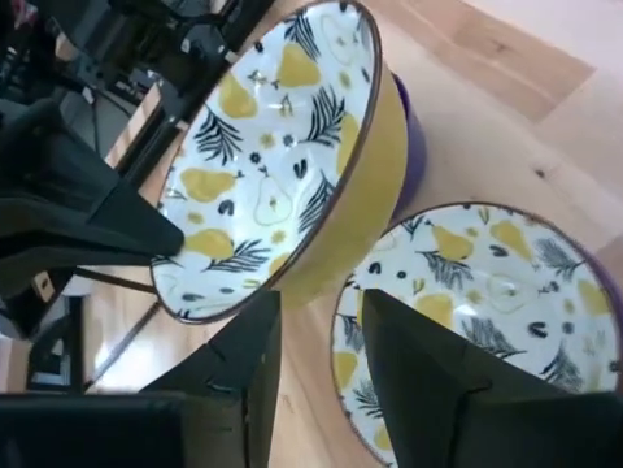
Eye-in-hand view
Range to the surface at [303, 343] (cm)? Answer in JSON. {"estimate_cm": 30.4}
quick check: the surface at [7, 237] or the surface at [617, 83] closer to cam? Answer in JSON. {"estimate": "surface at [7, 237]"}
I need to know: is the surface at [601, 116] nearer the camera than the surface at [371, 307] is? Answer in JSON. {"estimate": false}
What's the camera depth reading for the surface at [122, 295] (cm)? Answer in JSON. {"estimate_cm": 52.9}
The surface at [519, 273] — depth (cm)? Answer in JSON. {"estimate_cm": 19.8}
